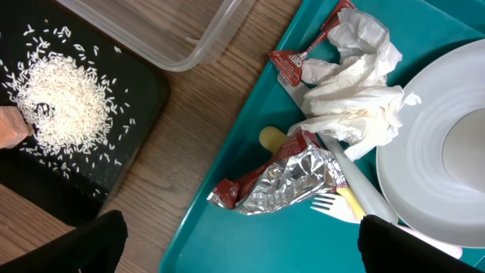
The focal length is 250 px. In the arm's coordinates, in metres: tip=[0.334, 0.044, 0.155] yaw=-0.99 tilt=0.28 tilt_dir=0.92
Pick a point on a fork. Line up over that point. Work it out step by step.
Fork: pixel (330, 204)
Spot straight below the gripper: (257, 141)
Offset right in the picture: about 0.076 m
Offset up in the picture: about -0.062 m
Picture right, in the arm's axes = (cos(yaw), sin(yaw)) = (cos(-0.99), sin(-0.99)) = (0.549, -0.836)
Picture up, in the arm's axes = (-sin(yaw), cos(yaw)) = (0.836, 0.549)
Move = offset right * picture right + offset up * picture up = 0.076 * (0.549, -0.836) + (-0.062) * (0.836, 0.549) = (-0.010, -0.098) m
Target = tip + move = (0.334, 0.044) + (-0.010, -0.098) = (0.324, -0.054) m
Length of the move = sqrt((-0.010)^2 + (-0.098)^2) = 0.099 m
Lined up already (within 0.02 m)? 0.099 >= 0.02, so no
